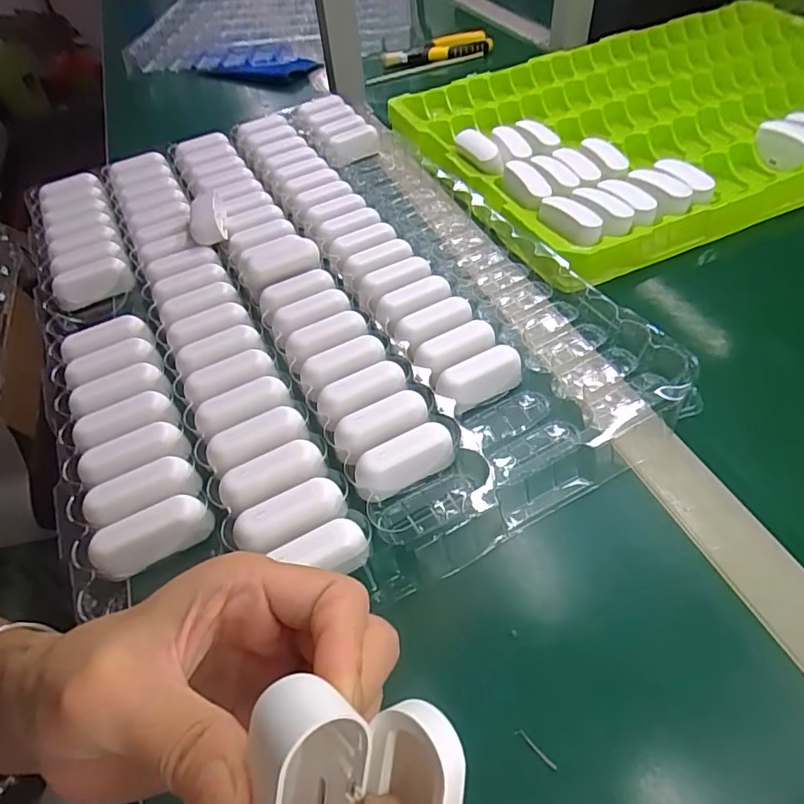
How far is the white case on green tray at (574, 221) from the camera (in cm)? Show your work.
Edges: (542, 201), (600, 240)
Real span ≈ 5.9 cm
Span in the image = √((600 - 542)² + (240 - 201)²) = 70 px
Focal length ≈ 520 px
Distance = focal length · real span / span in the image = 520 · 5.9 / 70 = 43.8 cm
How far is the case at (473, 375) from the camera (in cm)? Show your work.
Edges: (437, 394), (519, 356)
Real span ≈ 6.1 cm
Span in the image = √((519 - 437)² + (394 - 356)²) = 90 px
Distance = focal length · real span / span in the image = 520 · 6.1 / 90 = 35.2 cm
